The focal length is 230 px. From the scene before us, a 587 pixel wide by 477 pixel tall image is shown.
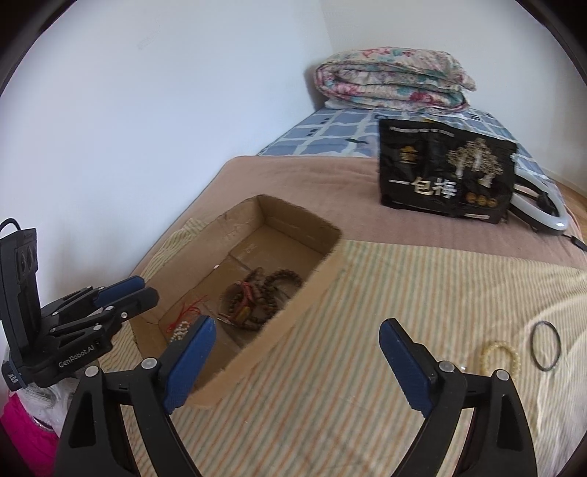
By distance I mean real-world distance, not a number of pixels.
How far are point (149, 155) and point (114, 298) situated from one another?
14.54 inches

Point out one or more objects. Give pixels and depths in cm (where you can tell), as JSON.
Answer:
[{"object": "open cardboard box", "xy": [305, 308], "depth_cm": 25.0}, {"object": "pearl strand", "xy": [180, 330]}, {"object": "ring light", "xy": [543, 209]}, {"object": "yellow bead bracelet", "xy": [501, 358]}, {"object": "thin black ring", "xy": [546, 345]}, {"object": "black snack bag", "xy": [444, 173], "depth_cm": 27.2}]

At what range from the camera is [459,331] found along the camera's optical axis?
194 mm

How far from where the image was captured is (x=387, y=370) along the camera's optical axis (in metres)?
0.19

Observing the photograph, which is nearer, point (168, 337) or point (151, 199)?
point (168, 337)

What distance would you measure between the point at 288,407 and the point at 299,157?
0.53 metres

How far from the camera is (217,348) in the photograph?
24.5 cm

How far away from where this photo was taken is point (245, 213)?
13.37 inches

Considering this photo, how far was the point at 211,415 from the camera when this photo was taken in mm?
195

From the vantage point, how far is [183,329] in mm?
268

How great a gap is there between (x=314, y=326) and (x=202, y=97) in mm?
595

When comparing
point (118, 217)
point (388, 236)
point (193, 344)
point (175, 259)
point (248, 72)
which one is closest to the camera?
point (193, 344)

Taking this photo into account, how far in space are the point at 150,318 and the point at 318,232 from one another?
270 mm

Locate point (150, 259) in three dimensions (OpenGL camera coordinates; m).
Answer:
(-0.298, -0.010, -0.397)

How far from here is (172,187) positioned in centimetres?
46.2

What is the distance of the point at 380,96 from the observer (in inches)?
30.71

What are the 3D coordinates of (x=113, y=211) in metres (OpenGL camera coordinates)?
(-0.369, 0.087, -0.340)

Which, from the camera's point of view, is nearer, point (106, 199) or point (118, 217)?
point (106, 199)
